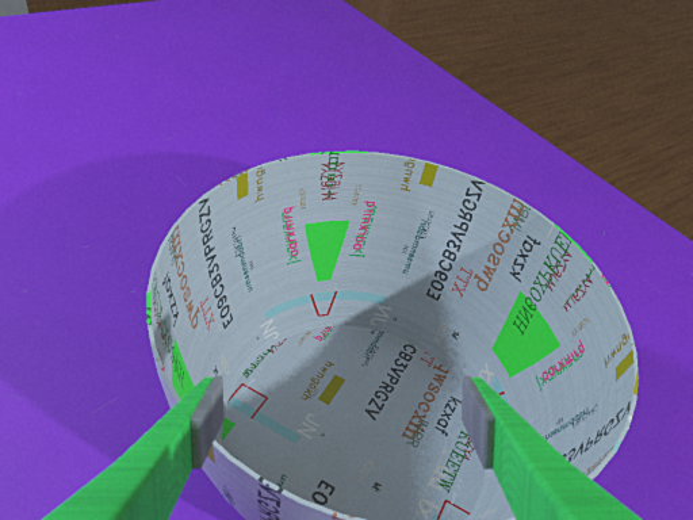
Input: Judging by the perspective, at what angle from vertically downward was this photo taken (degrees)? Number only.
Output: 47
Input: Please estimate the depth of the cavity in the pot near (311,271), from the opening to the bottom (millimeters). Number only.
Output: 125
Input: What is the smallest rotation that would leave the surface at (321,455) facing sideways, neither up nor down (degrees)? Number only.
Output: 90
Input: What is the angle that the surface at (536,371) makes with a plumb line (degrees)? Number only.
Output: 15
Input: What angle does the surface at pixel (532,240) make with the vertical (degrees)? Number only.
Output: 5
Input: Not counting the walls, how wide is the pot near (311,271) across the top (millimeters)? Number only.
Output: 221
